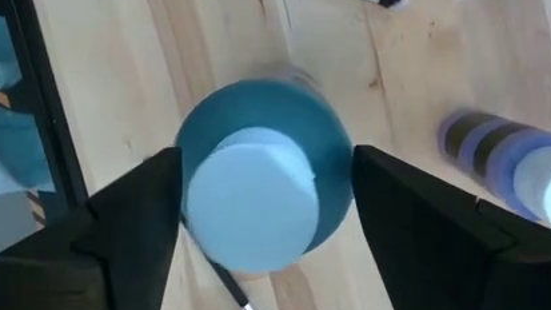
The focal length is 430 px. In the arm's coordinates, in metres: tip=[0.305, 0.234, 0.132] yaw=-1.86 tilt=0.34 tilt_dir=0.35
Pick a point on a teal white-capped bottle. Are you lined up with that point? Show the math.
Teal white-capped bottle: pixel (264, 171)
Spot straight below the gripper: (278, 166)
Gap right in the picture ≈ 0.000 m
Gap up in the picture ≈ 0.004 m
Picture right, in the arm's axes = (cos(yaw), sin(yaw)) = (cos(-1.86), sin(-1.86)) = (-0.285, -0.958)
Picture up, in the arm's axes = (-sin(yaw), cos(yaw)) = (0.958, -0.285)
Move = gap right · picture right + gap up · picture up = 0.000 · (-0.285, -0.958) + 0.004 · (0.958, -0.285) = (0.004, -0.001) m
New position = tip + move = (0.305, 0.234) + (0.004, -0.001) = (0.309, 0.233) m
Distance to move = √(0.004² + (-0.001)²) = 0.004 m
Lined up (within 0.02 m)? 0.004 < 0.02, so yes
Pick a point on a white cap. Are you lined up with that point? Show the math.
White cap: pixel (251, 197)
Spot straight below the gripper: (278, 166)
Gap right in the picture ≈ -0.003 m
Gap up in the picture ≈ -0.001 m
Picture right, in the arm's axes = (cos(yaw), sin(yaw)) = (cos(-1.86), sin(-1.86)) = (-0.285, -0.958)
Picture up, in the arm's axes = (-sin(yaw), cos(yaw)) = (0.958, -0.285)
Move = gap right · picture right + gap up · picture up = -0.003 · (-0.285, -0.958) + (-0.001) · (0.958, -0.285) = (0.000, 0.003) m
New position = tip + move = (0.305, 0.234) + (0.000, 0.003) = (0.305, 0.237) m
Distance to move = √(0.000² + 0.003²) = 0.003 m
Lined up (within 0.02 m)? 0.003 < 0.02, so yes
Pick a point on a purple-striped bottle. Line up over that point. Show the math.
Purple-striped bottle: pixel (539, 171)
Spot straight below the gripper: (278, 166)
Gap right in the picture ≈ 0.083 m
Gap up in the picture ≈ -0.011 m
Picture right, in the arm's axes = (cos(yaw), sin(yaw)) = (cos(-1.86), sin(-1.86)) = (-0.285, -0.958)
Picture up, in the arm's axes = (-sin(yaw), cos(yaw)) = (0.958, -0.285)
Move = gap right · picture right + gap up · picture up = 0.083 · (-0.285, -0.958) + (-0.011) · (0.958, -0.285) = (-0.034, -0.076) m
New position = tip + move = (0.305, 0.234) + (-0.034, -0.076) = (0.271, 0.158) m
Distance to move = √((-0.034)² + (-0.076)²) = 0.083 m
Lined up before the move (within 0.02 m)? 0.083 ≥ 0.02, so no
